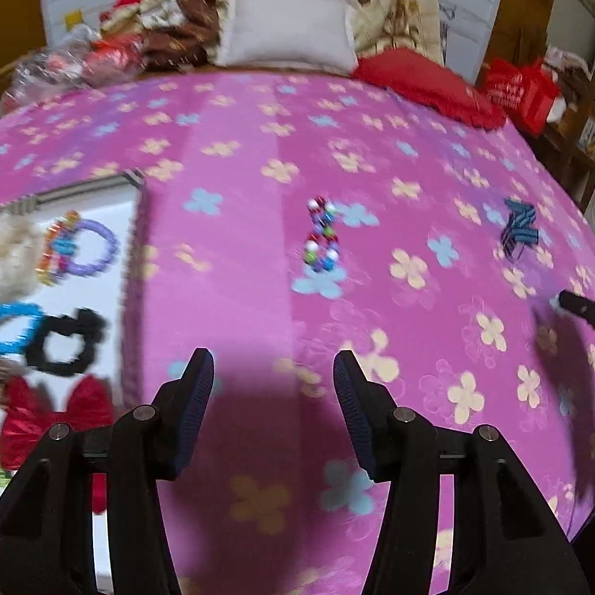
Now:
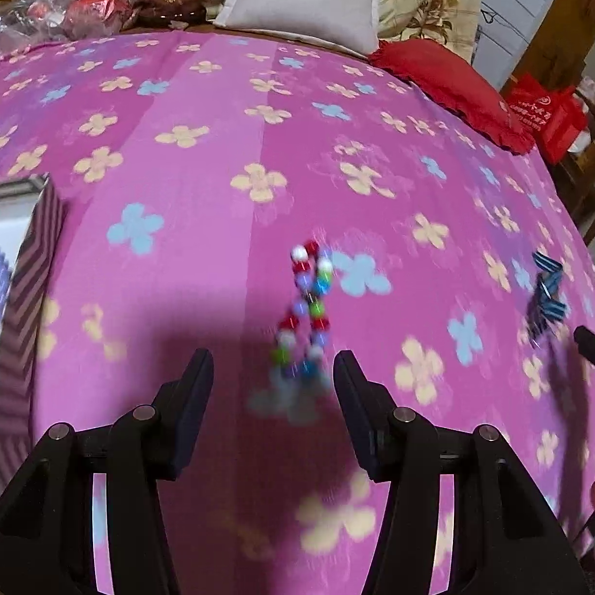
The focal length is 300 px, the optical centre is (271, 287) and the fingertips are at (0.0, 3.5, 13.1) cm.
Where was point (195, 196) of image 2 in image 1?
[239, 182]
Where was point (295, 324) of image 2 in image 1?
[316, 238]
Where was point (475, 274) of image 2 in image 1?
[448, 214]
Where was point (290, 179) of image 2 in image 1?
[300, 167]
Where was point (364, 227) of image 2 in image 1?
[355, 189]
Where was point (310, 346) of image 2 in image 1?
[327, 251]
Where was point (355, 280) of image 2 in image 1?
[352, 218]
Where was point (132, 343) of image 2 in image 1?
[215, 262]
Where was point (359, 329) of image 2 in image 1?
[359, 245]
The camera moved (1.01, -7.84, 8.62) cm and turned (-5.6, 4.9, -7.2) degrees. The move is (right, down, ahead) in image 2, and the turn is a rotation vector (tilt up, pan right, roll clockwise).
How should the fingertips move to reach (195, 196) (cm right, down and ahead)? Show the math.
Match in image 1: (239, 182)
Lens distortion: small
With the camera's turn undone = (239, 182) rotated by (5.6, -4.9, 7.2) degrees = (227, 141)
Disparity in y = 141 − 196 = -55 px
Pixels from centre = 141 − 287 = -146 px
Depth = (focal length × move down − pixels from centre × move ahead) / disparity = (300 × (-7.84) − (-146) × 8.62) / (-55) = (-2352 − (-1258.52)) / (-55) = -1093.48 / (-55) = 19.9 cm
Right of the camera ≈ -5.3 cm
Down from the camera ≈ -6.4 cm
From the fingertips = (right, down, depth) − fingertips = (-5.3, -6.4, 19.9) − (0.0, 3.5, 13.1) = (-5.3, -9.9, 6.8) cm
Between the fingers? no
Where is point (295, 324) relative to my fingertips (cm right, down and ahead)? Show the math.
Match in image 1: (316, 238)
Lens distortion: small
With the camera's turn undone = (316, 238) rotated by (5.6, -4.9, 7.2) degrees = (298, 213)
Disparity in y = 213 − 324 = -111 px
Pixels from centre = 213 − 287 = -74 px
Depth = (focal length × move down − pixels from centre × move ahead) / disparity = (300 × (-7.84) − (-74) × 8.62) / (-111) = (-2352 − (-637.88)) / (-111) = -1714.12 / (-111) = 15.4 cm
Right of the camera = (x − centre x) × depth / focal length = (295 − 271) × 15.4 / 300 = 1.2 cm
Down from the camera = (y − centre y) × depth / focal length = (324 − 287) × 15.4 / 300 = 1.9 cm
From the fingertips = (right, down, depth) − fingertips = (1.2, 1.9, 15.4) − (0.0, 3.5, 13.1) = (1.2, -1.6, 2.3) cm
Between the fingers? no
